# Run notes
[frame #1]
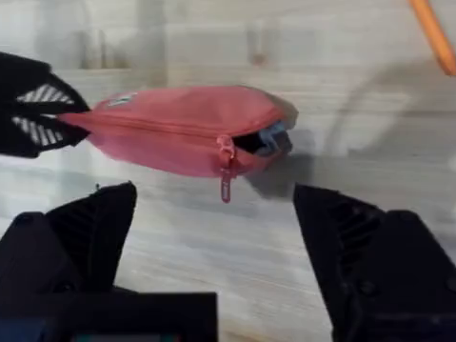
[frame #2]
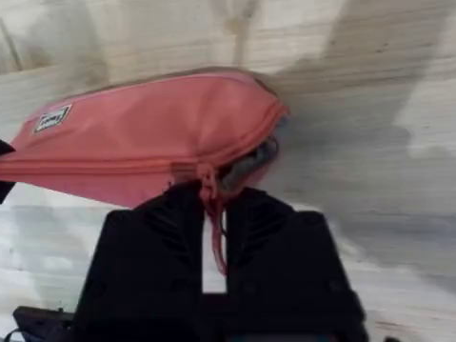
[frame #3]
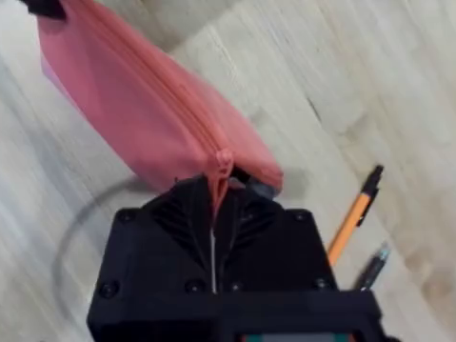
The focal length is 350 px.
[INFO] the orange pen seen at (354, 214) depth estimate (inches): 13.9
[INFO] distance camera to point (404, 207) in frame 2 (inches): 10.0
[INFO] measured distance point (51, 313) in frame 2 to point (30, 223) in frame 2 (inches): 5.2
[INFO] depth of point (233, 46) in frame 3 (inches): 13.3
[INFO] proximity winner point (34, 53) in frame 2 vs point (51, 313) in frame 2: point (34, 53) in frame 2
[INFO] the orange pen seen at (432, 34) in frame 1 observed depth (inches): 11.2
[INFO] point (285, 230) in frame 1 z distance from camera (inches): 14.5
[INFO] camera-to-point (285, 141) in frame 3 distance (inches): 13.7
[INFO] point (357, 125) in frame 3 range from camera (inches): 14.1
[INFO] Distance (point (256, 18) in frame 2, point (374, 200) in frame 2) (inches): 6.0
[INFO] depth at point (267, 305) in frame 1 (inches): 15.4
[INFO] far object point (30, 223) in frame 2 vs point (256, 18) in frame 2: point (30, 223) in frame 2
